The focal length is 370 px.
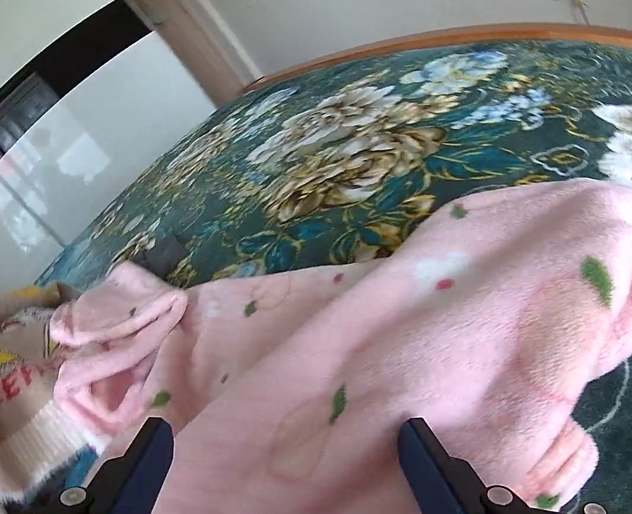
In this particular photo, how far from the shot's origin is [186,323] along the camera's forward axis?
12.17 inches

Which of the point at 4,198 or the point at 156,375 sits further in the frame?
the point at 4,198

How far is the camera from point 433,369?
122 mm

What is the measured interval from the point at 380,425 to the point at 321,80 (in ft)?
3.04

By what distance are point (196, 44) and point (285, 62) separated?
952 mm

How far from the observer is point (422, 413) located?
11.5 centimetres

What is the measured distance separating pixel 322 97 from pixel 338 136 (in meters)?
0.27

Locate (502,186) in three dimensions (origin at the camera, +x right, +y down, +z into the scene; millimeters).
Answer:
(154, -64, 271)

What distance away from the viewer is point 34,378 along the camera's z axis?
0.817ft

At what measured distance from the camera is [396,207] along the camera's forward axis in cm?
32.1

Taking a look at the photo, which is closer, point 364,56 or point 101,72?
point 364,56

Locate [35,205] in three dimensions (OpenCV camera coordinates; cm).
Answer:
(-128.9, -31.1, 132.8)

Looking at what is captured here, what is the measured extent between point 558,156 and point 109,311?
0.47m

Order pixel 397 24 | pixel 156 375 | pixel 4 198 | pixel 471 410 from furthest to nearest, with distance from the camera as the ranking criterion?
pixel 397 24, pixel 4 198, pixel 156 375, pixel 471 410

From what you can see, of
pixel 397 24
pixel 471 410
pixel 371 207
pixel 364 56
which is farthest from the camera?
pixel 397 24

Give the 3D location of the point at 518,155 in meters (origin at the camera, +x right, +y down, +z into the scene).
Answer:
(0.187, -0.102, 0.292)

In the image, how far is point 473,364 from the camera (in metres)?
0.12

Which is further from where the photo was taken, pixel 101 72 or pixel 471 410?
pixel 101 72

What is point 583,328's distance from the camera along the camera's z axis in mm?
111

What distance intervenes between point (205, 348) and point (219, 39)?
11.890ft

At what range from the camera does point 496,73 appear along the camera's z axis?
0.45 meters

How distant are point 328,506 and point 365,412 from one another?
0.04 metres

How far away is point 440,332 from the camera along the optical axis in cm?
13.2
